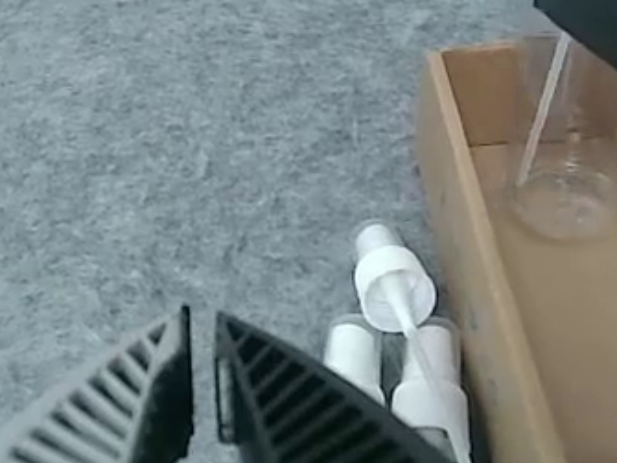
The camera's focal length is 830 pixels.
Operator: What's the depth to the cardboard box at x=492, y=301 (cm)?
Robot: 26.4 cm
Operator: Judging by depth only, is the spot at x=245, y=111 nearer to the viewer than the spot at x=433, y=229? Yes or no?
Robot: No
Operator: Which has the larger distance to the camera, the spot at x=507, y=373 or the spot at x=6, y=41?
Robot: The spot at x=6, y=41
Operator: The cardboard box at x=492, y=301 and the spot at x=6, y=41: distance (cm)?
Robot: 31.4 cm
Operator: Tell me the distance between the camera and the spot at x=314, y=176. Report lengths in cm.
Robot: 38.0 cm
